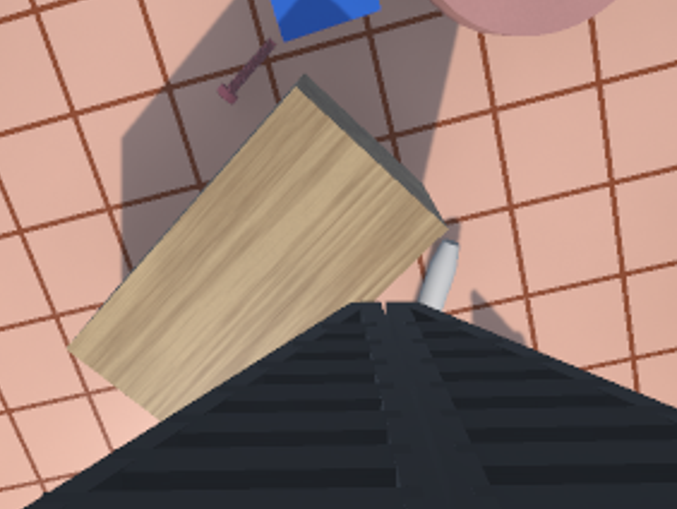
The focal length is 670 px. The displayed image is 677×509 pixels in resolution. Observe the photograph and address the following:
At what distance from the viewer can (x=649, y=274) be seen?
0.19 m

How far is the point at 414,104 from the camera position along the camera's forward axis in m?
0.18

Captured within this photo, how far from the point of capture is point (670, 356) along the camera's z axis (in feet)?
0.66

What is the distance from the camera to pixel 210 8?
0.550 feet

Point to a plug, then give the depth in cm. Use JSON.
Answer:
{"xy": [440, 274], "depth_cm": 18.4}

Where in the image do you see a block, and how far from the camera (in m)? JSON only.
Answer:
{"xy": [262, 255], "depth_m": 0.144}

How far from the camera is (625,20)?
0.17m

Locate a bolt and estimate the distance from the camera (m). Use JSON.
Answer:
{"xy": [246, 73], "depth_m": 0.169}
